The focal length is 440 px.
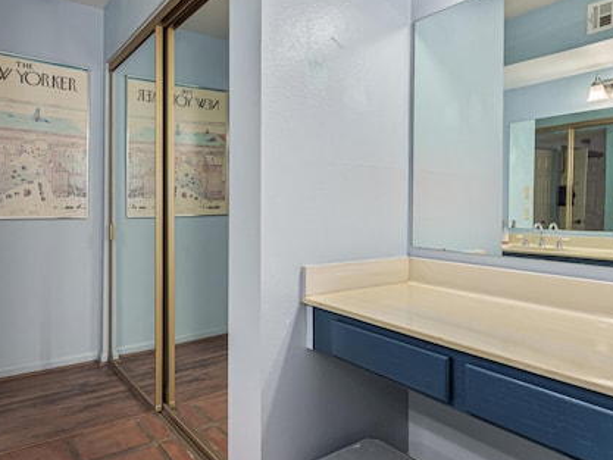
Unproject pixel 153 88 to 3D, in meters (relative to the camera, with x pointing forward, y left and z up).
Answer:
(2.53, 0.92, 0.85)

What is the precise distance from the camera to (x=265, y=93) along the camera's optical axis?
4.91 feet

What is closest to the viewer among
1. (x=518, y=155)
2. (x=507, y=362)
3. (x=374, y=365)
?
(x=507, y=362)

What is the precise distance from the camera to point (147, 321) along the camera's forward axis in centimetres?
281

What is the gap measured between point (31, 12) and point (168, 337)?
2.43 m

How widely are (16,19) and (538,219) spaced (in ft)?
11.0

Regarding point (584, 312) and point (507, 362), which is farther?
point (584, 312)

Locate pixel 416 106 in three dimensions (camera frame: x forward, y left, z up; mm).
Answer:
(1931, -471, 539)

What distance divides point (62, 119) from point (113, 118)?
358 mm

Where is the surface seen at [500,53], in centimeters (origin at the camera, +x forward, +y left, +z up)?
(173, -74, 68)

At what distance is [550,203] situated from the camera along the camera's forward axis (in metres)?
1.64

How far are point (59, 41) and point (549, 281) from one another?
130 inches

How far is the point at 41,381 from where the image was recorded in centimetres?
291

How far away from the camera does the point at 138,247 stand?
2827 millimetres

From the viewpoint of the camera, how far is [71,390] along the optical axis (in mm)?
2798

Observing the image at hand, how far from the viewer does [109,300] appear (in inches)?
128

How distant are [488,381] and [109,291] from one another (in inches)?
112

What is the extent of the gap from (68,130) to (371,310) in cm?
267

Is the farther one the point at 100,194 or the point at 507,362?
the point at 100,194

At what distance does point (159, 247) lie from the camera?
2450 mm

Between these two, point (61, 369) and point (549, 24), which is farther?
point (61, 369)

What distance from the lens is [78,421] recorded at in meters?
2.42

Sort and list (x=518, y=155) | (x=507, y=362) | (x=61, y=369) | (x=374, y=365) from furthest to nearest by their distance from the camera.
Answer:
(x=61, y=369) > (x=518, y=155) > (x=374, y=365) > (x=507, y=362)
